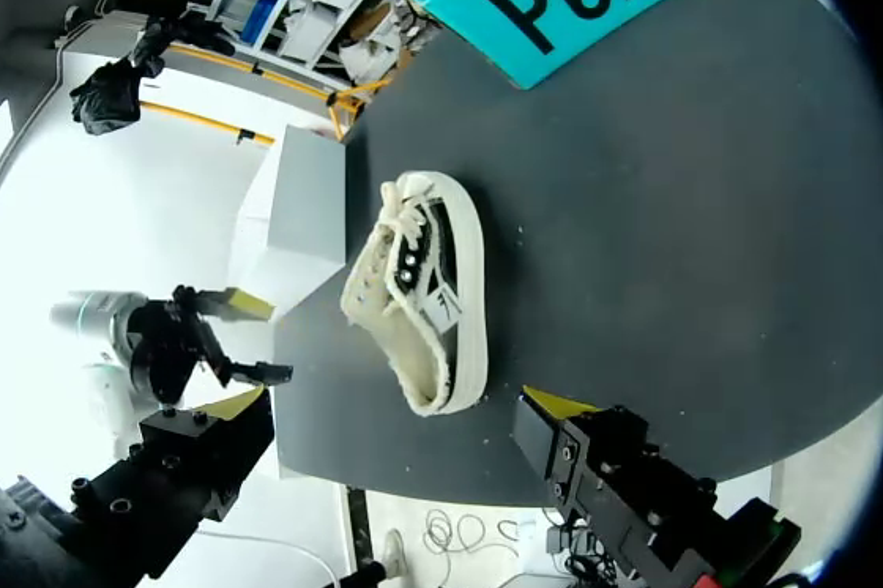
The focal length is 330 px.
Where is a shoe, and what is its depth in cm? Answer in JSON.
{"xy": [413, 290], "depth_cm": 28.4}
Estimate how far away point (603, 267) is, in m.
0.223
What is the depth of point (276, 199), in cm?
51.6
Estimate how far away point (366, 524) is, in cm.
149.9
